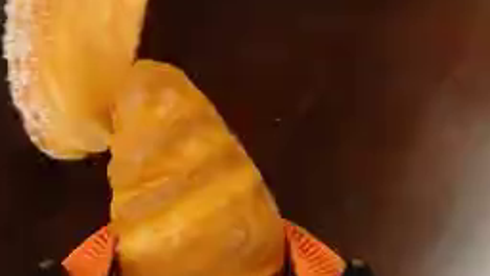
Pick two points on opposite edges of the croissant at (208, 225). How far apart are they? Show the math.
Physical span ≈ 6.0 cm
Opposite edges: (115, 235), (281, 218)
Apparent span = sqrt((281 - 115)^2 + (235 - 218)^2) = 167 px
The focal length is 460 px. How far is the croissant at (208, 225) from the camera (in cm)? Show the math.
Depth = focal length * physical span / apparent span = 460 * 6.0 / 167 = 16.5 cm
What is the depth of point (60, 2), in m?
0.195
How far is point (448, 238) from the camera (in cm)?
26.5
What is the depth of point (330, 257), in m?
0.167
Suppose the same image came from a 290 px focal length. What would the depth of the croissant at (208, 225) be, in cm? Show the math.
Depth = focal length * physical span / apparent span = 290 * 6.0 / 167 = 10.4 cm
